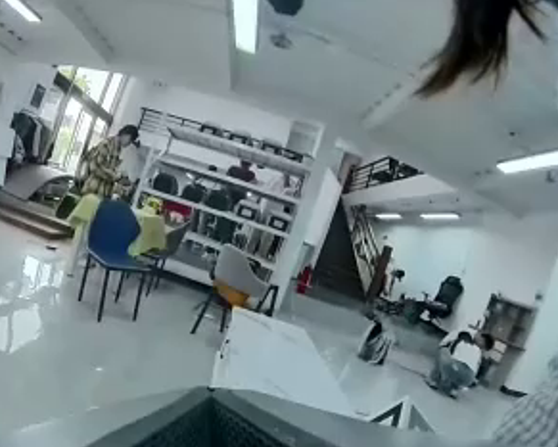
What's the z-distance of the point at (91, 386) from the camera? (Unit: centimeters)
Its depth is about 100.9 cm.

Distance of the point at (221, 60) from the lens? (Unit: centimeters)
Maybe 334.9 cm.

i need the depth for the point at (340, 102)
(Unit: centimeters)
Around 379.2 cm.

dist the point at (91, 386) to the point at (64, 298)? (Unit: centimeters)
roughly 99.0 cm

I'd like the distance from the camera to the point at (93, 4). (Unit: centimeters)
239.6 cm, roughly.

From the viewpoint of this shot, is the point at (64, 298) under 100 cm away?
no

